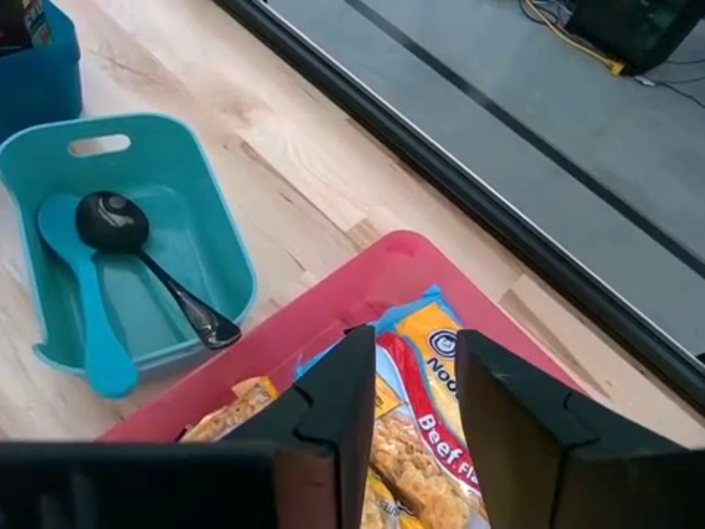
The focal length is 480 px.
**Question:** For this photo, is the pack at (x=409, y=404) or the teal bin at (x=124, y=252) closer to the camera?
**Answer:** pack

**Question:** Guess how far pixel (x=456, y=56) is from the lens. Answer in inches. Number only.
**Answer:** 86.0

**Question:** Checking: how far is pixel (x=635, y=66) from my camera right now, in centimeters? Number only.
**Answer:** 238.8

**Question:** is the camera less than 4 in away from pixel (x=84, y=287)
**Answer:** No.

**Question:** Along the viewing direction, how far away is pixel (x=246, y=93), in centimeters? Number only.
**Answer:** 41.5

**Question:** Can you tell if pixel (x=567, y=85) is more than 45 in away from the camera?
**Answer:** Yes.

